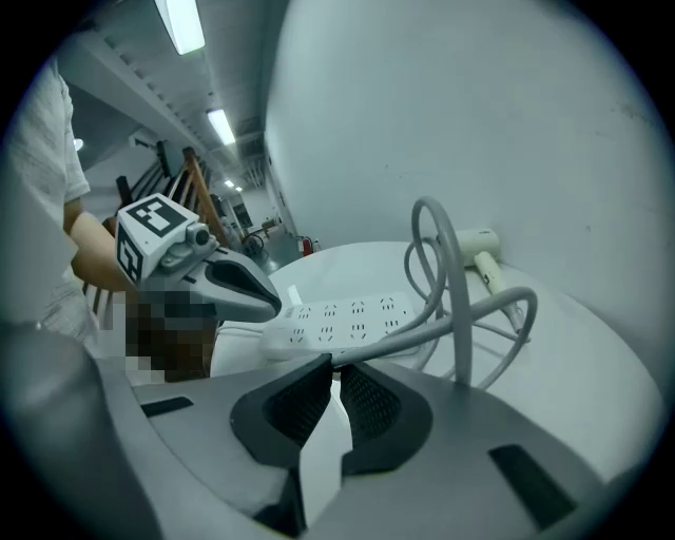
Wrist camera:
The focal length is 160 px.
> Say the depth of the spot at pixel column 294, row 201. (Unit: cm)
Around 196 centimeters.
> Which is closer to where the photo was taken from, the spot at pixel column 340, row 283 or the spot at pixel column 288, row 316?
The spot at pixel column 288, row 316.
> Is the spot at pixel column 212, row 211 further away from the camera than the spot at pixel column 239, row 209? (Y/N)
N.
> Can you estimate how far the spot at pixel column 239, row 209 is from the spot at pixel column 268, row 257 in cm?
Around 173 centimeters.
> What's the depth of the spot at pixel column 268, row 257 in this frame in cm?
Around 292 centimeters.
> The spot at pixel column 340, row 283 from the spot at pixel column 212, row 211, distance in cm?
Around 263 centimeters.
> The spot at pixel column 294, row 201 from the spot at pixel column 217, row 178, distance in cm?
Around 275 centimeters.
